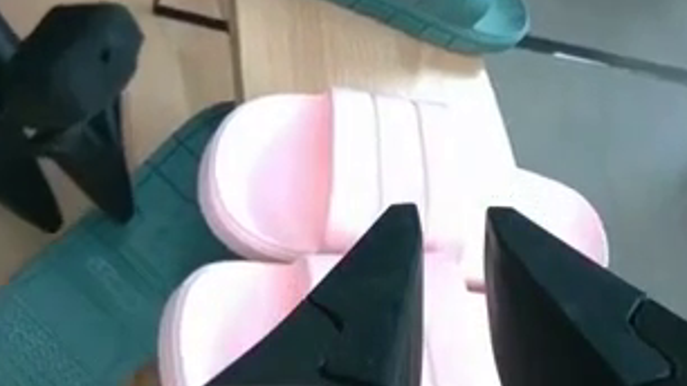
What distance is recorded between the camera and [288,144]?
14.20 inches

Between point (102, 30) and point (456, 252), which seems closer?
point (102, 30)

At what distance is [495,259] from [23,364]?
1.152ft

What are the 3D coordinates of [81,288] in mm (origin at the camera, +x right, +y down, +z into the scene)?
(-141, 50, 415)

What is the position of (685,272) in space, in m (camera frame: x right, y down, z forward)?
(1.087, 0.253, 2.278)

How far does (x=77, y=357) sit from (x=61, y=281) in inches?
1.64

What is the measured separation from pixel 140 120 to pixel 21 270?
161 mm

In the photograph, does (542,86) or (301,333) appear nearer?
(301,333)

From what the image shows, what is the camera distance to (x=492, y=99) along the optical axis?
1.683ft

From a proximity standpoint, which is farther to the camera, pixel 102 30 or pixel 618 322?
pixel 102 30

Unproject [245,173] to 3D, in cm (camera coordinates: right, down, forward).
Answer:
(-4.4, -0.9, 34.0)

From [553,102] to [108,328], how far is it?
7.128ft

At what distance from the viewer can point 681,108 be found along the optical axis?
2805 millimetres

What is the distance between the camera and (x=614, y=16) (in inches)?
115.03

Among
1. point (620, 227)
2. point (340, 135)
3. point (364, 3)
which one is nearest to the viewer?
point (340, 135)

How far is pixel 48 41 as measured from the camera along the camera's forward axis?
1.084 feet

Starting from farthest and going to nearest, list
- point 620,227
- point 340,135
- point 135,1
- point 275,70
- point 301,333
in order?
point 620,227 > point 135,1 > point 275,70 > point 340,135 > point 301,333

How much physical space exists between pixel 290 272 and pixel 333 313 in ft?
0.830

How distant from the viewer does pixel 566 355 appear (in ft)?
0.252

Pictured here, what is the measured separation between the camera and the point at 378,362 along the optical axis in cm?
6.4

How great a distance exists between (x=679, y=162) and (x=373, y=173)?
2547 mm

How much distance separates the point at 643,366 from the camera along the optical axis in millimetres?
63

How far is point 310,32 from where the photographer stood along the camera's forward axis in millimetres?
451
